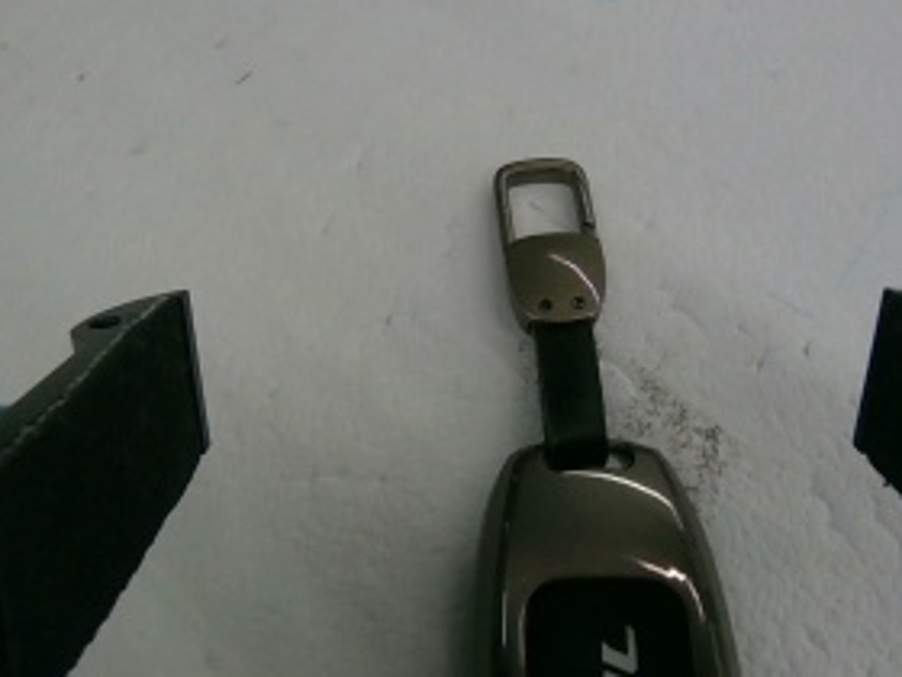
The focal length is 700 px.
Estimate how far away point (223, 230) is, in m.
0.162
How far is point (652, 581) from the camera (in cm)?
10.9
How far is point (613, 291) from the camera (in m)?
0.152
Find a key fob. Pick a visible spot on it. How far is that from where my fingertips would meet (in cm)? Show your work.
Where the fingertips would meet: pixel (508, 330), depth ≈ 11.2 cm
Key fob: pixel (604, 604), depth ≈ 11.1 cm
Ahead = object depth − fingertip depth = 11.1 − 11.2 = -0.1 cm
Right of the fingertips ≈ 1.5 cm
Down from the fingertips ≈ 4.4 cm
Total distance = √(ahead² + right² + down²) = √((-0.1)² + 1.5² + 4.4²) = 4.6 cm
